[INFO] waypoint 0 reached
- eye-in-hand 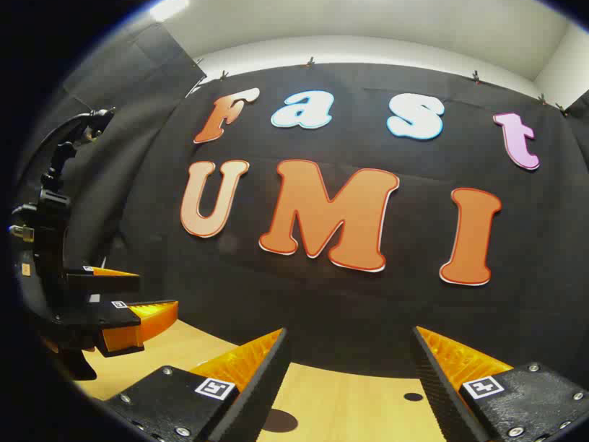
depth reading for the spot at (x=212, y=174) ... 0.796 m
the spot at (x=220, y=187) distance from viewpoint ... 0.762 m
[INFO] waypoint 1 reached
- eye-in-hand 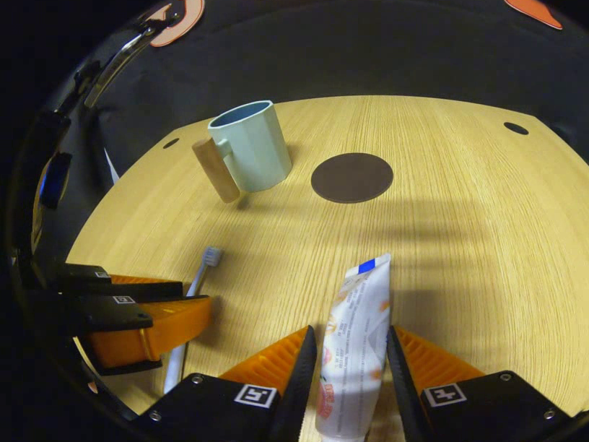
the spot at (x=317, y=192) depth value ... 0.238 m
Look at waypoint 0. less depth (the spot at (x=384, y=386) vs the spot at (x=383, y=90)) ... the spot at (x=384, y=386)
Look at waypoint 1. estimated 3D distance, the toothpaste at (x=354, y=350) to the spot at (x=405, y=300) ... 0.059 m
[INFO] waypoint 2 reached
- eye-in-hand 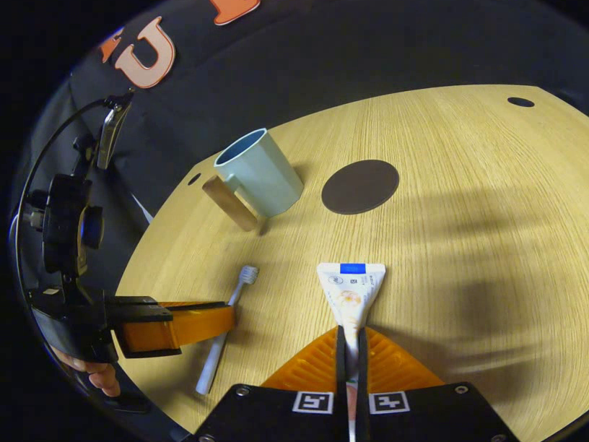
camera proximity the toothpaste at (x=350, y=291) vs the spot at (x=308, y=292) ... the toothpaste at (x=350, y=291)
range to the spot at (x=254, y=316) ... 0.209 m
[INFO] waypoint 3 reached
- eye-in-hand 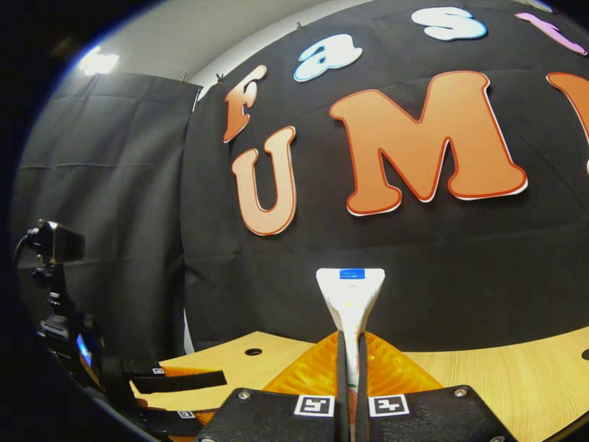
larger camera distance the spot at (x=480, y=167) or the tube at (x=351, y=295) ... the spot at (x=480, y=167)
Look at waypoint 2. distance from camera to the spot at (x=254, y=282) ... 0.237 m
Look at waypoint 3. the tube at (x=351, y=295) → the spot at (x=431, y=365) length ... 0.393 m
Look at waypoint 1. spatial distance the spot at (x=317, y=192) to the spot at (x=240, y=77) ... 0.480 m
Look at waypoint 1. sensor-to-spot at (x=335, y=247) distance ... 0.190 m
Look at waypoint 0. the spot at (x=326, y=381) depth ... 0.466 m
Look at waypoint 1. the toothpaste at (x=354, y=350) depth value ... 0.113 m
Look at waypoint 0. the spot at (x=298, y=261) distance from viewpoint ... 0.615 m
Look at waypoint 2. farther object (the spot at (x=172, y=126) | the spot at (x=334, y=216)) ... the spot at (x=172, y=126)
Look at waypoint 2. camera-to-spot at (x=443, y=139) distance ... 0.233 m
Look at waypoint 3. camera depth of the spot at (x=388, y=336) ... 0.426 m
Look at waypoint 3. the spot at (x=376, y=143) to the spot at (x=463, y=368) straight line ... 0.548 m
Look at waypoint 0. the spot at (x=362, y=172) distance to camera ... 0.604 m
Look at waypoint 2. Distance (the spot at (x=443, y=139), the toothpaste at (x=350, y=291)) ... 0.247 m
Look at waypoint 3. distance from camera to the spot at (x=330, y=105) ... 0.495 m
